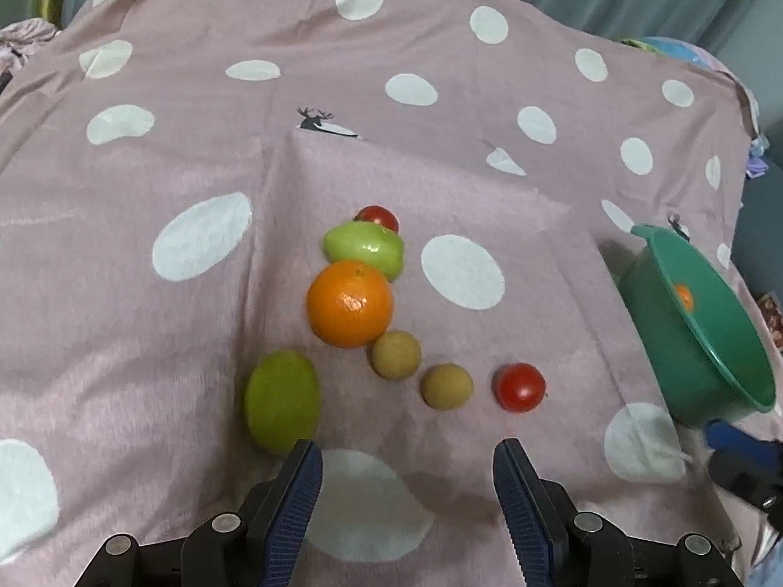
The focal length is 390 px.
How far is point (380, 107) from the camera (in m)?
0.392
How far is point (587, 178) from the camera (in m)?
0.495
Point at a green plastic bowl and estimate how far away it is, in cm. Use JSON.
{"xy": [708, 357], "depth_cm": 22.0}
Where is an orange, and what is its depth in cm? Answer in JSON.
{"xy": [350, 303], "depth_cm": 18.9}
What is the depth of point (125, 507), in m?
0.114
